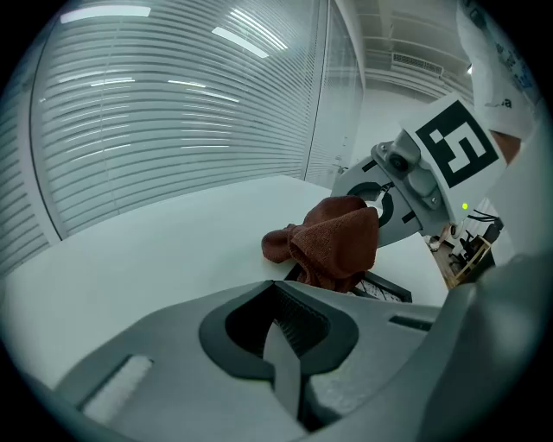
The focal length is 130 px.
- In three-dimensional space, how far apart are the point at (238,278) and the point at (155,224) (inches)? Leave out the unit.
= 9.7
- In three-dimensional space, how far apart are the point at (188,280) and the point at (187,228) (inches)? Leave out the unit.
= 5.3
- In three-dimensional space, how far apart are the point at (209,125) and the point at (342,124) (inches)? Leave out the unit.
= 74.6
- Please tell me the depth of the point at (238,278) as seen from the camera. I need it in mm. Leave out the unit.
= 182
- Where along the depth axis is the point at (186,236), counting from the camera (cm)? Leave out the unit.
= 23.1
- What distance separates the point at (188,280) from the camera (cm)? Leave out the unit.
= 16.0
